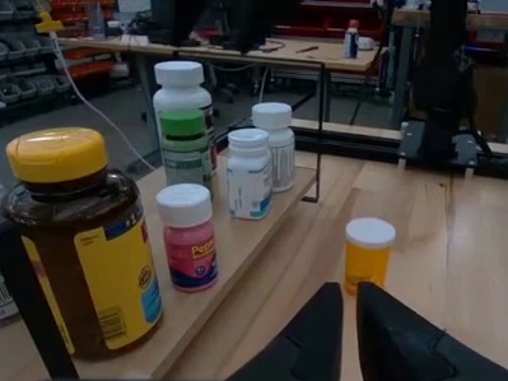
In a nearest-first ordering of the yellow lid at (55,154) and the small white bottle at (270,114) by distance from the camera, would placing the small white bottle at (270,114) second be correct or wrong?
=> correct
Viewing this photo on a small screen that starts at the top and scrolls down, which of the small white bottle at (270,114) or the pink medicine bottle at (182,199) comes into view last?
=> the pink medicine bottle
If a second camera were placed far out along the first camera's view direction, facing back at it, which object would it see as closer, the small white bottle at (270,114) or the yellow lid at (55,154)?
=> the small white bottle
Which side edge, right or left, would the yellow lid at (55,154) leave the frame through if it took the longest horizontal path out?
=> right
Turning the picture a quarter turn clockwise, is the yellow lid at (55,154) then below or above the pink medicine bottle at (182,199)?
=> above
